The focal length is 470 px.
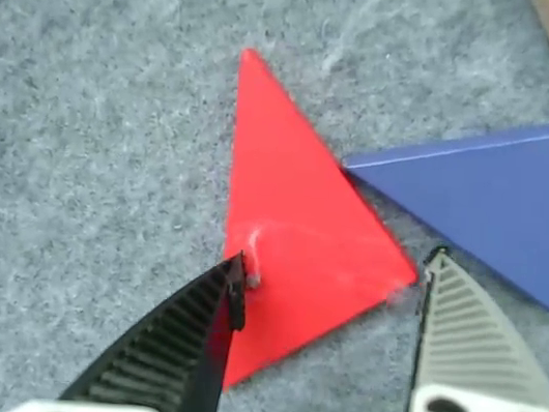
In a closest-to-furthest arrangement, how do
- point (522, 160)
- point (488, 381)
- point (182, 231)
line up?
point (488, 381) → point (522, 160) → point (182, 231)

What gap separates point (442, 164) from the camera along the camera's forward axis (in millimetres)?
105

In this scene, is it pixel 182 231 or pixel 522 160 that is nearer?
pixel 522 160

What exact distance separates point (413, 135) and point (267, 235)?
44 millimetres

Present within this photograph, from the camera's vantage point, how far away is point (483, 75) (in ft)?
0.351

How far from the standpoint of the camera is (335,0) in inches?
4.19

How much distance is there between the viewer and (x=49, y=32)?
11.8 cm

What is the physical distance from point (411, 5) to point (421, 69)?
0.046ft

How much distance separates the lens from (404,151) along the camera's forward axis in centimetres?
11.0

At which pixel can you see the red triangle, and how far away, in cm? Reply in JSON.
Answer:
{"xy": [291, 211], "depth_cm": 11.7}

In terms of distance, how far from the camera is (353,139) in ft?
0.379

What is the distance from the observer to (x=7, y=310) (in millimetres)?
147

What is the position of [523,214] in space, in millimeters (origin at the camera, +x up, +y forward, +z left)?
(-2, 106, -56)

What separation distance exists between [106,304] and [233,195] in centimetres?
5.6

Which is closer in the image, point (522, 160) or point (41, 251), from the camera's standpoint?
point (522, 160)

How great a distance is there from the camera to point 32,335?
0.489 ft

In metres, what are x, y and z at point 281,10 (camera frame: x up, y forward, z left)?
(0.045, 0.109, -0.002)

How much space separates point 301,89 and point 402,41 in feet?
0.082
